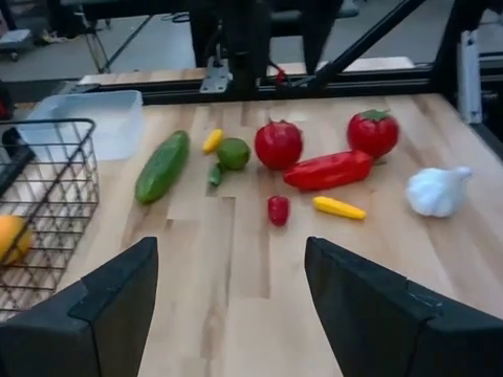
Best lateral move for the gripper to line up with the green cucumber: left.
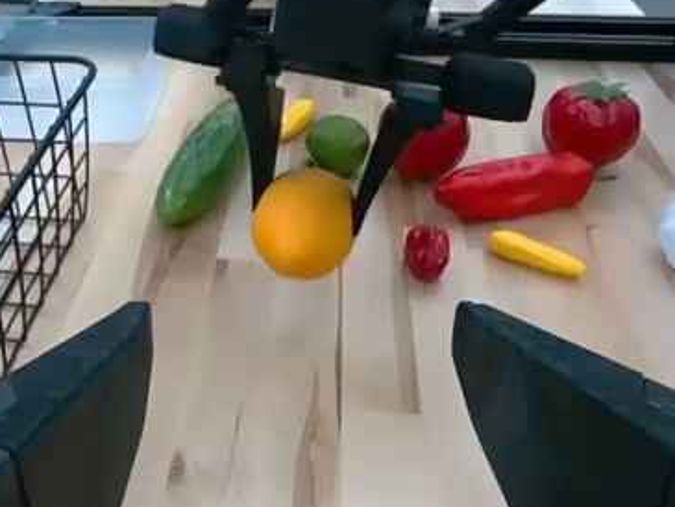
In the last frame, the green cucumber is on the left.
